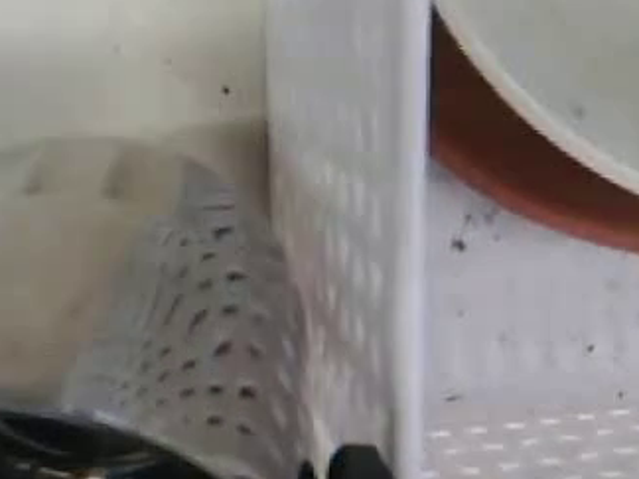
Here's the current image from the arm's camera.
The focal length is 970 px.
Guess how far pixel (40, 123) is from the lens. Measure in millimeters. 177 millimeters
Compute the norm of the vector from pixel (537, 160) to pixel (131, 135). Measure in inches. 3.0 inches
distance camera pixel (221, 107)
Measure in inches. 7.3 inches
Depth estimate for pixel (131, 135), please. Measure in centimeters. 18.3 centimeters
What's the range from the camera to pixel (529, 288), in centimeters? 21.8 centimeters
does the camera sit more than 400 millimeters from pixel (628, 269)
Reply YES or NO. NO
